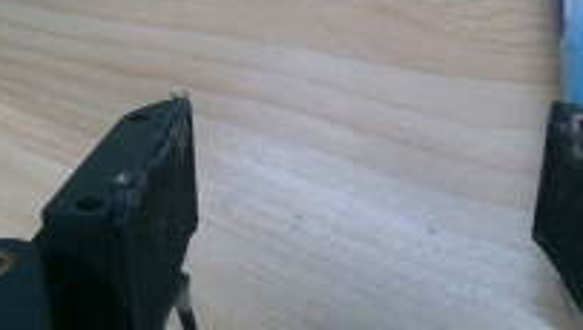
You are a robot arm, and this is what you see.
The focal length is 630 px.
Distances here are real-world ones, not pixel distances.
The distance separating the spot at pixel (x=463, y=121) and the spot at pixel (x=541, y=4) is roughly 5.4 centimeters.
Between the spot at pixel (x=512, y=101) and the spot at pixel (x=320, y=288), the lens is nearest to the spot at pixel (x=320, y=288).
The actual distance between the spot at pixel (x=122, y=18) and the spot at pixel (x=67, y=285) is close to 14.0 centimeters.
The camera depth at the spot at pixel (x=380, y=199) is 16.1 centimeters.
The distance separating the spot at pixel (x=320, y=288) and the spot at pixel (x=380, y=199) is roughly 2.8 centimeters.
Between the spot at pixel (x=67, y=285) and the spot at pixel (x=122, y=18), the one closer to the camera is the spot at pixel (x=67, y=285).
